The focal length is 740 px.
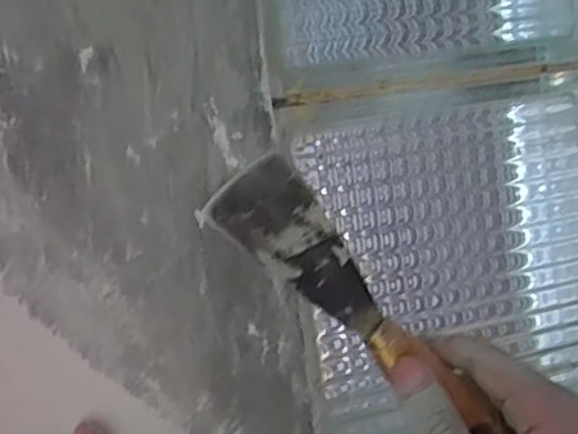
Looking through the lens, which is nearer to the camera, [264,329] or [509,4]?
[264,329]

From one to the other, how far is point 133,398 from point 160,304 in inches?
1.66

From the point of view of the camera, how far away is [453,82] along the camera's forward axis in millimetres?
456

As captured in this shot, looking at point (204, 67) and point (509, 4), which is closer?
point (204, 67)

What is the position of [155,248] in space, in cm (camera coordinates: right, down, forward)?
(-5.7, 1.3, 31.4)

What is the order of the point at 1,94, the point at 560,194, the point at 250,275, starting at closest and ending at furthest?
the point at 1,94, the point at 250,275, the point at 560,194

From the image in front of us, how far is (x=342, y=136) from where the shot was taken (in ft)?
1.469

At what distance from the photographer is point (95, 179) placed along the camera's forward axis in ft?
1.002

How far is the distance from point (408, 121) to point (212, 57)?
179mm

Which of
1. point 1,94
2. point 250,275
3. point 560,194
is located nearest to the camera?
point 1,94

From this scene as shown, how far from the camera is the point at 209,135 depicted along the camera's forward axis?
31.5cm

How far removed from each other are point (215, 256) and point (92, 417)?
86 millimetres

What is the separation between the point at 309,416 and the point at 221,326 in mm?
60

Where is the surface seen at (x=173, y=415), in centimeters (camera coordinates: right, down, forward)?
(-5.0, 8.7, 32.3)

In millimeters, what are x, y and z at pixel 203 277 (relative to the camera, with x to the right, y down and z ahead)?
(-37, 26, 320)

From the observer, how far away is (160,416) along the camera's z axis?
1.056ft

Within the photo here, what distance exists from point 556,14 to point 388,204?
144 millimetres

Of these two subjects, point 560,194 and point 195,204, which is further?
point 560,194

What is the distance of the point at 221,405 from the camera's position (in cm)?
32.8

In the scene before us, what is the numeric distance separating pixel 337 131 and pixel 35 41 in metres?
0.201

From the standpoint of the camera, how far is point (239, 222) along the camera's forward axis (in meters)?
0.314

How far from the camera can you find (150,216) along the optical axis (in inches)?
12.30

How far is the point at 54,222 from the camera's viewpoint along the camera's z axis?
30.4cm
